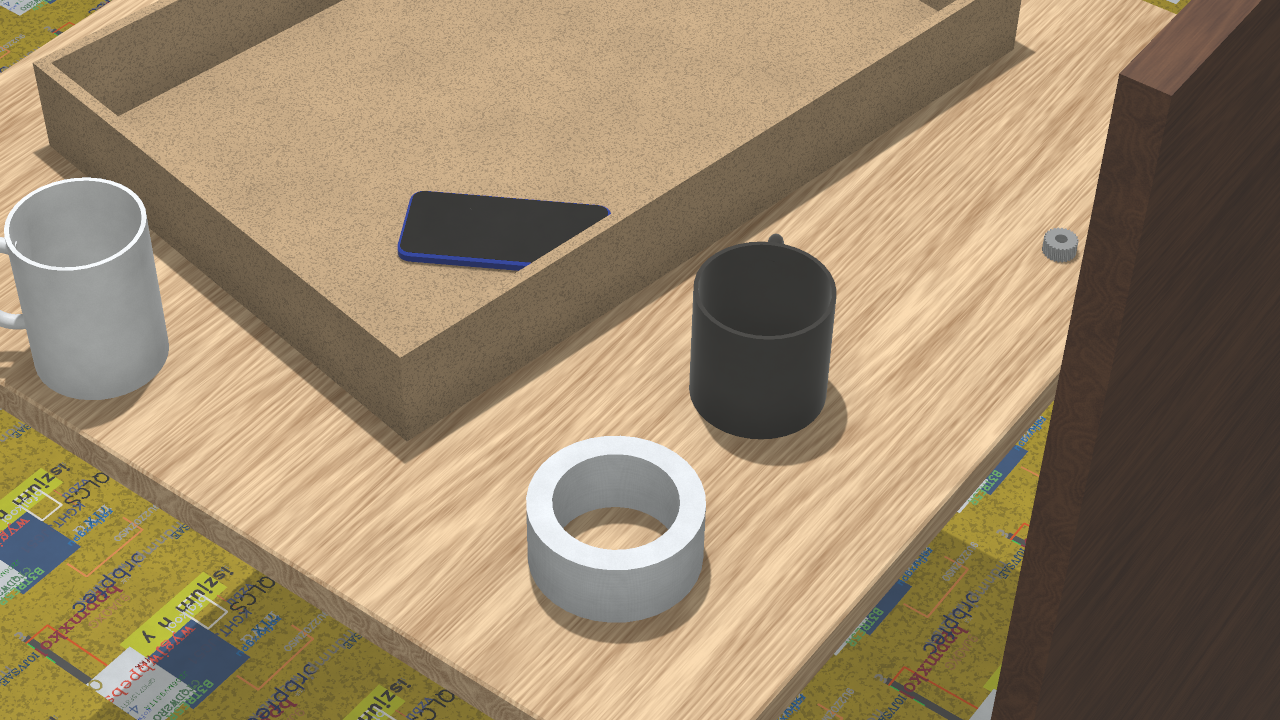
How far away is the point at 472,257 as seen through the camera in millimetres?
1606

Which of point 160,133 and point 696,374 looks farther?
point 160,133

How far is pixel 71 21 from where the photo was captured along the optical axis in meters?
3.22

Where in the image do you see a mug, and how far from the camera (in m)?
(756, 367), 1.459 m

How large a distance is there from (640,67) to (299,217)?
0.29 m

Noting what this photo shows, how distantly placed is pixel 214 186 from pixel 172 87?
119 mm

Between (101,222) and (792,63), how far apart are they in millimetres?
544

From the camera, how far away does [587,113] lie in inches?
68.13

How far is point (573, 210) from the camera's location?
5.386 ft

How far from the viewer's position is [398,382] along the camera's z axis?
4.806 feet

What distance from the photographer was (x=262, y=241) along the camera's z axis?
1519mm

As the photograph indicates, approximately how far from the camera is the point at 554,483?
1410 millimetres

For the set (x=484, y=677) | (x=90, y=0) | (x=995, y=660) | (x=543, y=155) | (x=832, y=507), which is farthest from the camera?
(x=90, y=0)

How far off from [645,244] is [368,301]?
0.19 meters

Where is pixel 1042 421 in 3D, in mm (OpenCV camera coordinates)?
(462, 71, 2712)

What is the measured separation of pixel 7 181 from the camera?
5.483ft

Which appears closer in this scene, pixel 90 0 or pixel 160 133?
pixel 160 133

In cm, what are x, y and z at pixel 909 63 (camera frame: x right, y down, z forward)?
(19.4, -21.3, 169.7)
